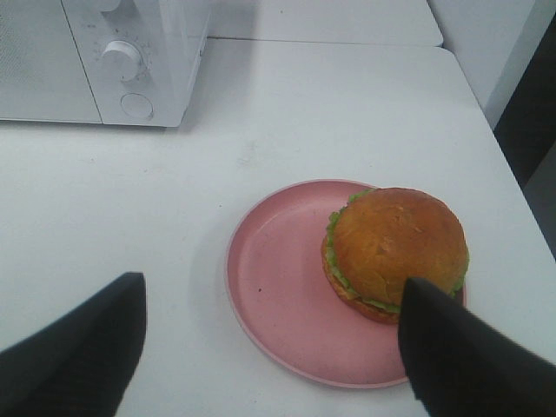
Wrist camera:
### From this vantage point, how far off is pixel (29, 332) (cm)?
36.3 cm

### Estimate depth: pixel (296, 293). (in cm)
38.0 cm

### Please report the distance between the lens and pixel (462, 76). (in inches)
24.8 in

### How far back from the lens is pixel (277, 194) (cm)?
43.0 cm

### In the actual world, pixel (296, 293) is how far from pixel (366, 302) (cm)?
6.9 cm

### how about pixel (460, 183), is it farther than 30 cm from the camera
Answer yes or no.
yes

